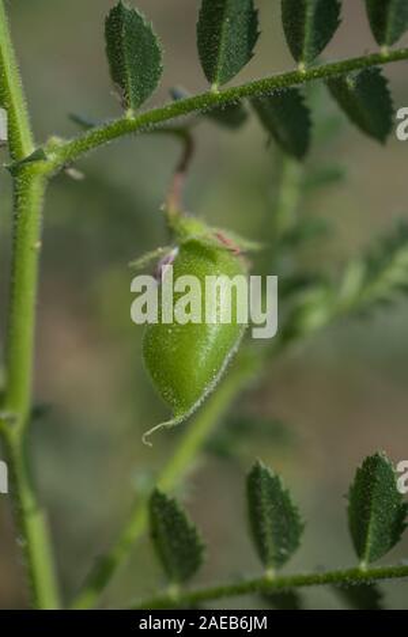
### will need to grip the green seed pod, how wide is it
1.0 cm.

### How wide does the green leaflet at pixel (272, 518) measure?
0.6 cm.

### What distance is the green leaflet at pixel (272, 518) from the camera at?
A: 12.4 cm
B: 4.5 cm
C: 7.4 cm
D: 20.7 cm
D

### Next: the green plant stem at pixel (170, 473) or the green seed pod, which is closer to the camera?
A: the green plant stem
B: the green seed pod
B

